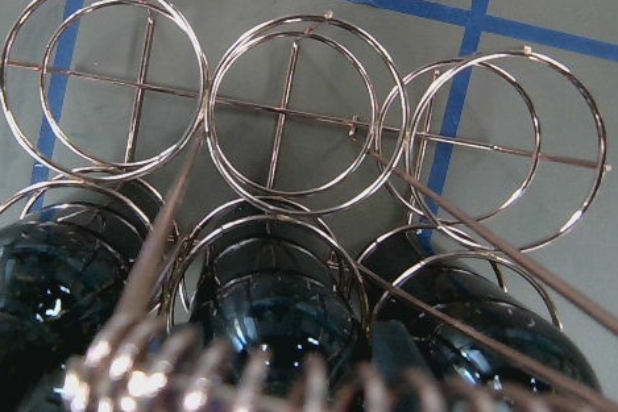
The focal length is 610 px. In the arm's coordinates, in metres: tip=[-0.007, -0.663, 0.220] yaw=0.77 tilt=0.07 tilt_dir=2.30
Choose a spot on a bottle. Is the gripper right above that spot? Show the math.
Bottle: at (448, 287)
Going straight down, the gripper lands at: (263, 219)
Offset right in the image ≈ 0.078 m
Offset up in the image ≈ -0.013 m
Image right, in the arm's axes = (cos(yaw), sin(yaw)) = (cos(0.77), sin(0.77)) = (0.718, 0.696)
Image up, in the arm's axes = (-sin(yaw), cos(yaw)) = (-0.696, 0.718)
Move = offset right · image right + offset up · image up = 0.078 · (0.718, 0.696) + (-0.013) · (-0.696, 0.718) = (0.065, 0.045) m
Goal = tip + move = (-0.007, -0.663) + (0.065, 0.045) = (0.058, -0.618) m
Distance to move = √(0.065² + 0.045²) = 0.079 m
Lined up (within 0.02 m)? 0.079 ≥ 0.02, so no
